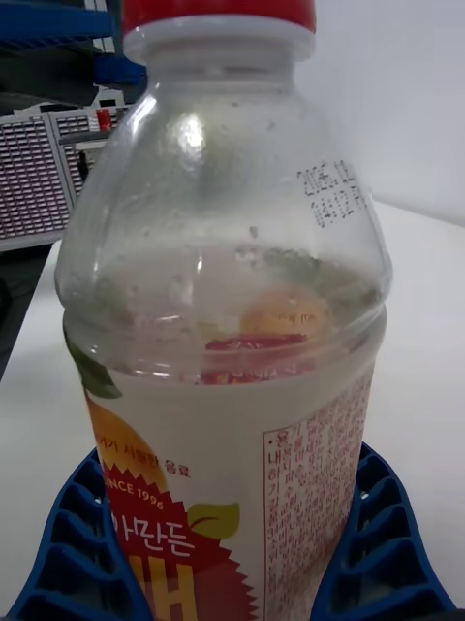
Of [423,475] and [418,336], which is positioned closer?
[423,475]

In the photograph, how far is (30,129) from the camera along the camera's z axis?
108.13 inches

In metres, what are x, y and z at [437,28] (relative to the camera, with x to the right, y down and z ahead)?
(0.295, -0.402, 0.532)

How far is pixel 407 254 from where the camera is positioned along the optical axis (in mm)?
479

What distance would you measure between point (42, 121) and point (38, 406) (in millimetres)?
3180

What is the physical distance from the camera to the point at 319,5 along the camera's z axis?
77.6 centimetres

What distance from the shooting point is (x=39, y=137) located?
2778mm

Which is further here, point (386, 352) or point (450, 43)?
point (450, 43)

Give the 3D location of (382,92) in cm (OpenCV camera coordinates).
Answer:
(27.0, -38.7, 66.1)

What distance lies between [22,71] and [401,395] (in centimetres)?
35.8

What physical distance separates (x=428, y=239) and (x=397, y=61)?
1.051 feet

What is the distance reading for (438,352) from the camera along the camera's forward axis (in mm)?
298

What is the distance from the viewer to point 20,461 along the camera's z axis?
23.6cm

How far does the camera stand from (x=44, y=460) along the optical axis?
236 mm

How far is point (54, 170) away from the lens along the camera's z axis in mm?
2888

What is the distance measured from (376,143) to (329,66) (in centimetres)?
22.5

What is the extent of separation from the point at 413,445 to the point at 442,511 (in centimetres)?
4.1

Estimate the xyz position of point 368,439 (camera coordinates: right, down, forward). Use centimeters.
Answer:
(8.5, 7.6, 22.9)

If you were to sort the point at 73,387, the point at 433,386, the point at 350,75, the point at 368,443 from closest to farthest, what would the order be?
the point at 368,443 < the point at 433,386 < the point at 73,387 < the point at 350,75

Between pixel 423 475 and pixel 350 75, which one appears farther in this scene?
pixel 350 75

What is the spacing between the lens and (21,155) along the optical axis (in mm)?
2812

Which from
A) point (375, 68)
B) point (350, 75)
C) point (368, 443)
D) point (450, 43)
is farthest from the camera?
point (350, 75)

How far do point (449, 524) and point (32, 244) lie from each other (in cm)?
345.1
